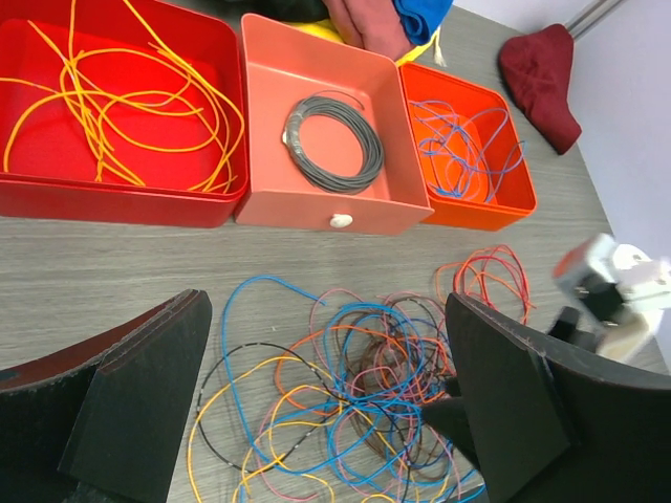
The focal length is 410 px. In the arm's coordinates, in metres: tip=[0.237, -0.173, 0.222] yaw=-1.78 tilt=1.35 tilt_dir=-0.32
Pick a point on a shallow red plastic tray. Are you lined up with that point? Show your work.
Shallow red plastic tray: at (47, 183)
Going straight down, the gripper lands at: (204, 381)
Gap right in the image ~ -0.126 m
Gap up in the image ~ 0.106 m
Image right, in the arm's axes = (cos(yaw), sin(yaw)) = (cos(-1.78), sin(-1.78)) = (-0.208, -0.978)
Image up, in the arm's axes = (-sin(yaw), cos(yaw)) = (0.978, -0.208)
Move = gap right * image right + gap up * image up = -0.126 * (-0.208, -0.978) + 0.106 * (0.978, -0.208) = (0.130, 0.101) m
Goal = tip + move = (0.237, -0.173) + (0.130, 0.101) = (0.367, -0.072) m
Distance to move = sqrt(0.130**2 + 0.101**2) = 0.165 m
Lined up (within 0.02 m)? 0.165 >= 0.02, so no
